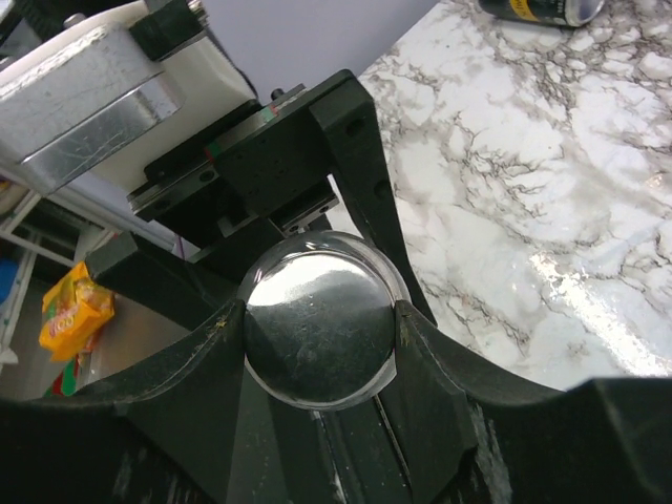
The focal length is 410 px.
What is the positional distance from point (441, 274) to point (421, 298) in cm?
23.2

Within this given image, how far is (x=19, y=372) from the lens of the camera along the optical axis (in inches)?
88.08

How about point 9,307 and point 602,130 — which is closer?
point 602,130

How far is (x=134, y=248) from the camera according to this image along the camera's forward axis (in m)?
0.141

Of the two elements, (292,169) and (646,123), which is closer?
(292,169)

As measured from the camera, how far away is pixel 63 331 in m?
0.774

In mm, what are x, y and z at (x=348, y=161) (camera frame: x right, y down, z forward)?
(4, -35, 157)

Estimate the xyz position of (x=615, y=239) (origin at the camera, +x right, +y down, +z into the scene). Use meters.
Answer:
(0.229, -0.012, 0.338)

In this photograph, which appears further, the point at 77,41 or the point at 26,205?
the point at 26,205

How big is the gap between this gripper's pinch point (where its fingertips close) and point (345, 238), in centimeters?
2.8

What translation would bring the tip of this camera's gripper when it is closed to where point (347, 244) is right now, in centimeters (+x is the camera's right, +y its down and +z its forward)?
(0.9, -2.3, 0.4)

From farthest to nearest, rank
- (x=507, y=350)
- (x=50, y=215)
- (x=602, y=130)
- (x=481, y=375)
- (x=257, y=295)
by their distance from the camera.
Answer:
(x=50, y=215) → (x=602, y=130) → (x=507, y=350) → (x=257, y=295) → (x=481, y=375)

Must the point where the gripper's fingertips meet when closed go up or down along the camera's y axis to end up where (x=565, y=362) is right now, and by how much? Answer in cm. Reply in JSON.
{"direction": "down", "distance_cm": 6.5}

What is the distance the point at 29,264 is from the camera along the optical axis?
2.257 metres

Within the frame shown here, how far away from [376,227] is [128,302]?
792 mm

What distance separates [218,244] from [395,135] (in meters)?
0.435

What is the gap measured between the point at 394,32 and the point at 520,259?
1.665ft

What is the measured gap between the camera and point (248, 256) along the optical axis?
204mm

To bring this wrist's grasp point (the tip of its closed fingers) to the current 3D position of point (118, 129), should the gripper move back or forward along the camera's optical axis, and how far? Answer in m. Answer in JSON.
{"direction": "back", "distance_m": 0.053}

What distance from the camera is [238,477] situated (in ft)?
1.511

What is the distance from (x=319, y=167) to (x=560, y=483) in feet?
0.496

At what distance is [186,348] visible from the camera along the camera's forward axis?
9.9 centimetres

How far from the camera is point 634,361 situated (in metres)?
0.293

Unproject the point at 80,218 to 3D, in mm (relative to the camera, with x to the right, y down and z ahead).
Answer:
(-1620, -221, 2560)

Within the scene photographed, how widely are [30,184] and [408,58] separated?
0.638 metres

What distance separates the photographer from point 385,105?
61.7 cm

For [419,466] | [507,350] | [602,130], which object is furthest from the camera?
[602,130]
